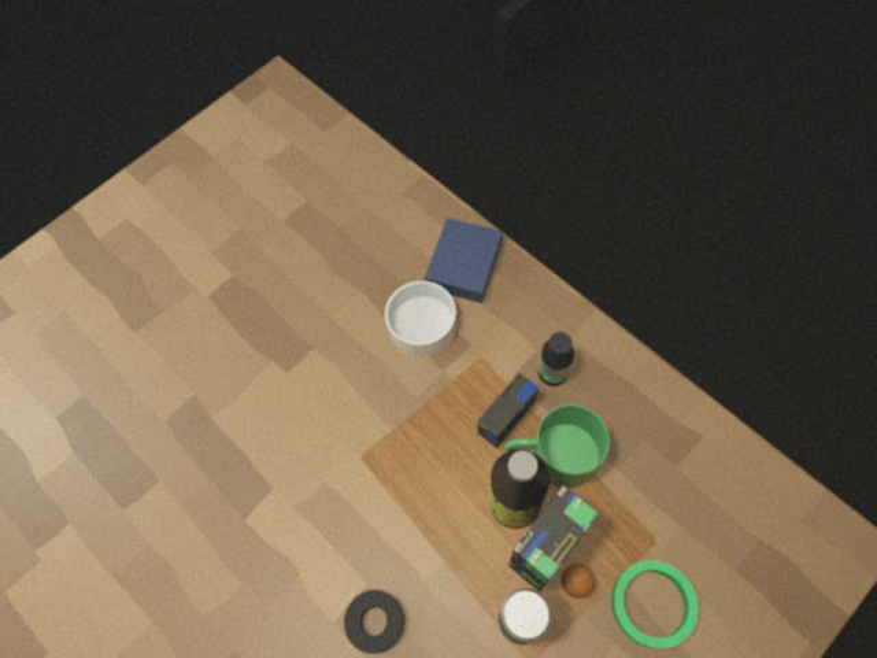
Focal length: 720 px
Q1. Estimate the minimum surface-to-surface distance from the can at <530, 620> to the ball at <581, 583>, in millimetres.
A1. 36 millimetres

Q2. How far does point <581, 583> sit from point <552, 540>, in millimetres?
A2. 119 millimetres

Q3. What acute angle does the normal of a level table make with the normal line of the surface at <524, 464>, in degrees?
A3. 0°

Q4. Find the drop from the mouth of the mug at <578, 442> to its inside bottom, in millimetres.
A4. 77 millimetres

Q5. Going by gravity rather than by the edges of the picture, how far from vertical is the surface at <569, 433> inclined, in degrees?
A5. 89°

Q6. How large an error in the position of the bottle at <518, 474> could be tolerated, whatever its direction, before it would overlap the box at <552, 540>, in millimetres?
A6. 8 millimetres

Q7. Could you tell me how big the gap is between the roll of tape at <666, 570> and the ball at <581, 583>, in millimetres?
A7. 24 millimetres

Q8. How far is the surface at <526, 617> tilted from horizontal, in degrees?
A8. 0°

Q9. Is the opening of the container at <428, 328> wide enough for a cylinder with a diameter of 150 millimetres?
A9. Nope

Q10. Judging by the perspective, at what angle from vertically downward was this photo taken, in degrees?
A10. 25°

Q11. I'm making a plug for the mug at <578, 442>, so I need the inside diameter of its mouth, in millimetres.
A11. 84 millimetres

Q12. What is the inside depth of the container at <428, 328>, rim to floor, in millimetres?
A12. 41 millimetres

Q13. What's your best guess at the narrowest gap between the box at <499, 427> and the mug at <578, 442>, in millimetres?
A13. 12 millimetres

